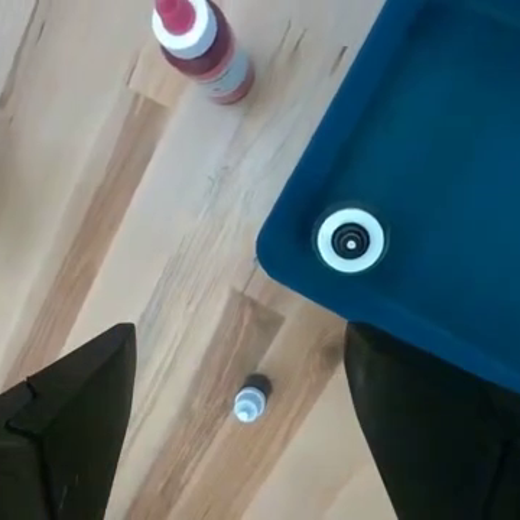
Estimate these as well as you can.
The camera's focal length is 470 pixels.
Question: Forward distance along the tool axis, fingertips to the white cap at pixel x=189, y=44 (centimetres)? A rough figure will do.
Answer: 13

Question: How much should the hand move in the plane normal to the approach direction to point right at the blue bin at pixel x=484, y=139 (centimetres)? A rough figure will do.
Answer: 15 right; 3 up

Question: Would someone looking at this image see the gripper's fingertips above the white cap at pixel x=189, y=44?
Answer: no

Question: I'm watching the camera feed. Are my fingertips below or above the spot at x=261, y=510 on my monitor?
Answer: above

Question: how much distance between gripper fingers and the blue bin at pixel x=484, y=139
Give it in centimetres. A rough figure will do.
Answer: 23

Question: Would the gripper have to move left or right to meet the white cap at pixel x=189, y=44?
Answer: left

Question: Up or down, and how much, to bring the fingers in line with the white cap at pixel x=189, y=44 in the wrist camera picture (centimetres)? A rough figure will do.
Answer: 8 up

